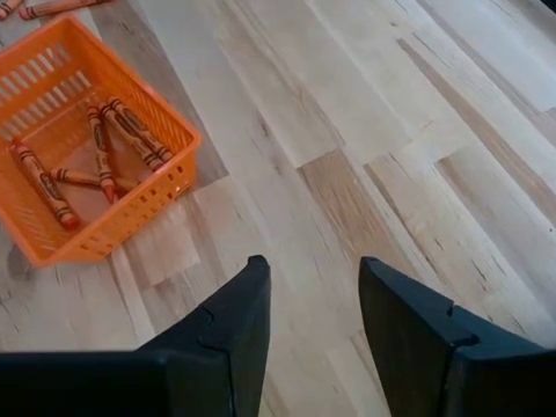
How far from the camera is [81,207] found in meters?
0.267

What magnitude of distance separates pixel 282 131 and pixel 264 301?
0.221m

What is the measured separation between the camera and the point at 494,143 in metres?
0.276

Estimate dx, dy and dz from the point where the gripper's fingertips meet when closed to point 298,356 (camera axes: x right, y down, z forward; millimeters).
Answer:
(0, 71, 118)

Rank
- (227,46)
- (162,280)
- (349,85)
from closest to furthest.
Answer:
(162,280) < (349,85) < (227,46)

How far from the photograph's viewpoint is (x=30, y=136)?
0.289 metres

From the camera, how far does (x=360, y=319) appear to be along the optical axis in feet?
0.766

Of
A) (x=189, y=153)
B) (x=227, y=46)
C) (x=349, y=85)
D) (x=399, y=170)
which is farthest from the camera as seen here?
(x=227, y=46)

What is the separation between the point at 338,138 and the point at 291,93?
5.6cm

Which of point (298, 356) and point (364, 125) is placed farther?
point (364, 125)

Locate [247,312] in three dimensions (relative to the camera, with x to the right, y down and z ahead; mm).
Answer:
(-6, 19, 70)

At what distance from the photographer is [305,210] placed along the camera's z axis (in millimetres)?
262

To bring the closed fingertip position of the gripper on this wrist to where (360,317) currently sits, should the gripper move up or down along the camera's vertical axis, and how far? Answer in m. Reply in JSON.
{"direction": "down", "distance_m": 0.050}

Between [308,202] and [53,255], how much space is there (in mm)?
157

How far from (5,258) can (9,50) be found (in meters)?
0.141

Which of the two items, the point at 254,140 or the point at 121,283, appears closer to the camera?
the point at 121,283

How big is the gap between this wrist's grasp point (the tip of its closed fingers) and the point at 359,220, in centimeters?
15.5

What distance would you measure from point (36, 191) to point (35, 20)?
0.605 feet

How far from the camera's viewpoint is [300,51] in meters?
0.317

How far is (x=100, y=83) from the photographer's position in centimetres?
29.9

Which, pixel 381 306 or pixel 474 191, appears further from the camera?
pixel 474 191

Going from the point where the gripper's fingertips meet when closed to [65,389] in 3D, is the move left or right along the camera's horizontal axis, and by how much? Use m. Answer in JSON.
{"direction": "left", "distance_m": 0.033}

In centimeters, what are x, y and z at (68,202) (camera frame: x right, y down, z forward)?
(-14.9, -0.5, 26.8)

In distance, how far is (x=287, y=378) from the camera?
22.2cm

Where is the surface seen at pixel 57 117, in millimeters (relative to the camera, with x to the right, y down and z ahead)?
(-172, -71, 294)

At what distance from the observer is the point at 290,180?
0.272 meters

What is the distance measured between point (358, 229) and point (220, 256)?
95 mm
